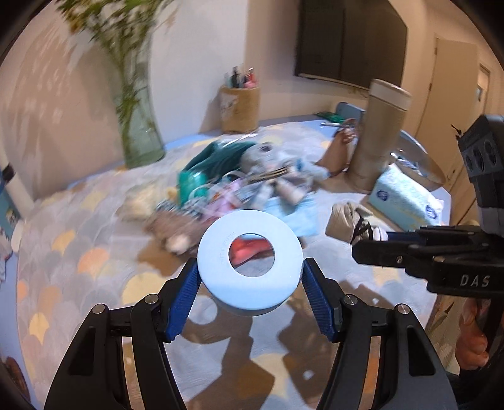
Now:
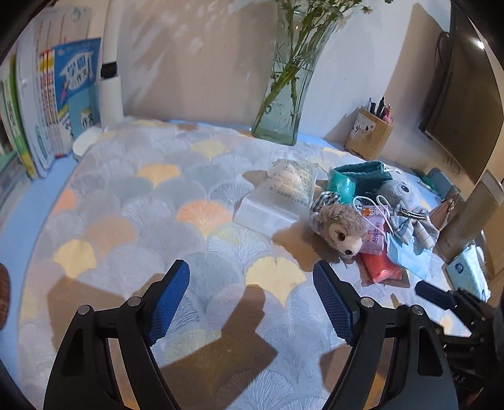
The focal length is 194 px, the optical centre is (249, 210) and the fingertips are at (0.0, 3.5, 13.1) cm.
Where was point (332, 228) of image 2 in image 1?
[158, 237]
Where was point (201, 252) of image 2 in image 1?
[93, 290]
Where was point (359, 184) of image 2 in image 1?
[210, 169]
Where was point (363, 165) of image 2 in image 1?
[205, 152]
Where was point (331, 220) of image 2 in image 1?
[153, 231]
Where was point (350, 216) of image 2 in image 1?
[162, 221]
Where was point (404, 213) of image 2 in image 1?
[259, 177]
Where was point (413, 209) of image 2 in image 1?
[276, 166]
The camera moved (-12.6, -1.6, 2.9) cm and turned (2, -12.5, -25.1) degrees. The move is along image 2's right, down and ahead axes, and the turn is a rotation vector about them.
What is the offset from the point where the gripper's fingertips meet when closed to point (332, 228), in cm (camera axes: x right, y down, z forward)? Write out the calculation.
In image 1: (158, 237)
Lens distortion: too large to triangulate
Estimated depth ≈ 15.7 cm
Right of the camera ≈ 7.2 cm
Down from the camera ≈ 1.6 cm
Offset = (right, down, depth) - fingertips = (7.2, 1.6, 15.7) - (0.0, 3.5, 13.1) = (7.2, -1.9, 2.6) cm
If I closed now, would that point be between the fingertips? no
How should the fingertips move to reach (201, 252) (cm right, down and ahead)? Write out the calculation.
In image 1: (93, 290)
Lens distortion: too large to triangulate
Estimated depth ≈ 16.6 cm
Right of the camera ≈ -4.3 cm
Down from the camera ≈ 3.7 cm
Offset = (right, down, depth) - fingertips = (-4.3, 3.7, 16.6) - (0.0, 3.5, 13.1) = (-4.3, 0.2, 3.5) cm
If I closed now, would that point be between the fingertips? no
